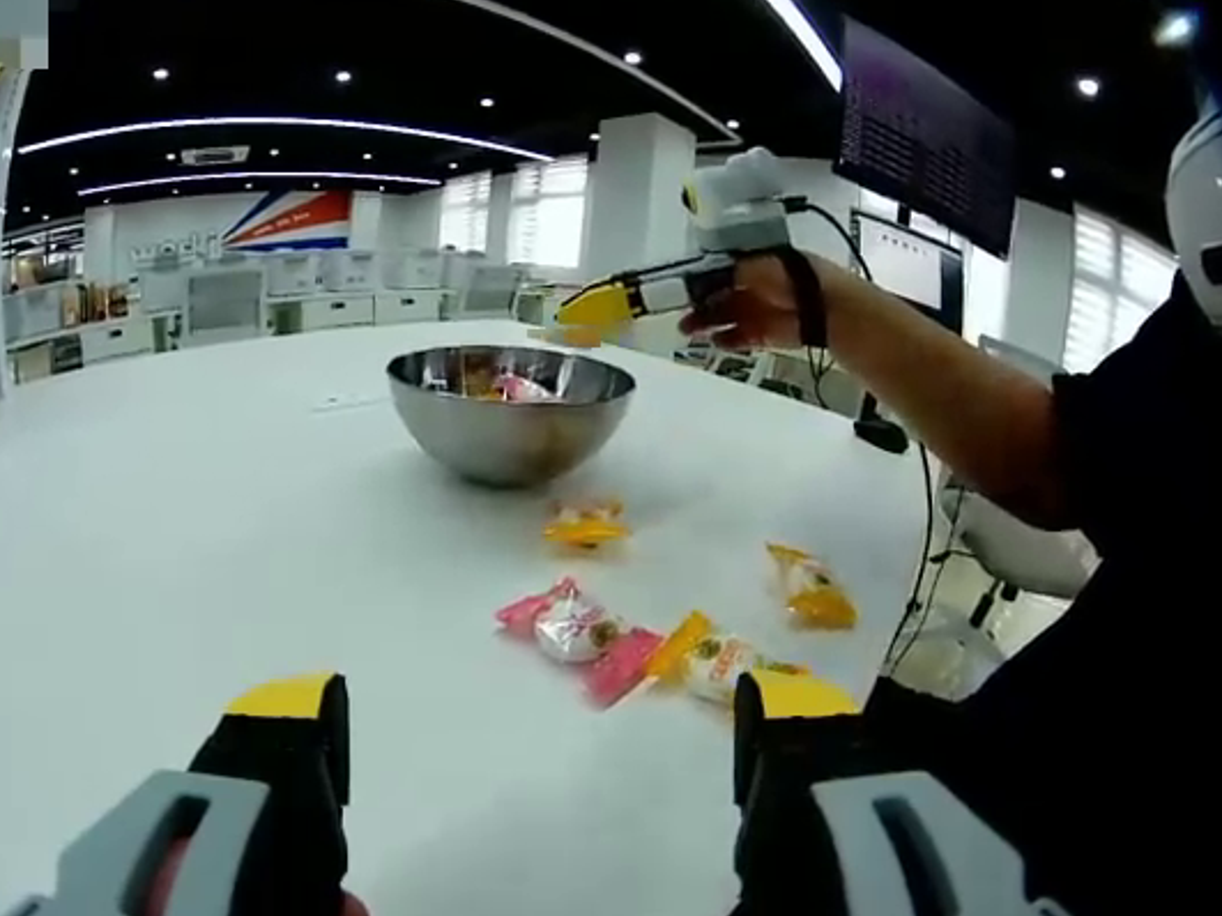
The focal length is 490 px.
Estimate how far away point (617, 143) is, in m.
3.991
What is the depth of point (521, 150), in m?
5.083
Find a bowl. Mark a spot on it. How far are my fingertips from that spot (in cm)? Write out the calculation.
Where the fingertips would meet: at (532, 636), depth ≈ 12.4 cm
Bowl: at (493, 440), depth ≈ 31.8 cm
Ahead = object depth − fingertip depth = 31.8 − 12.4 = 19.4 cm
Right of the fingertips ≈ -2.9 cm
Down from the fingertips ≈ -5.6 cm
Distance = √(ahead² + right² + down²) = √(19.4² + (-2.9)² + (-5.6)²) = 20.4 cm
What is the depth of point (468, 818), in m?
0.136
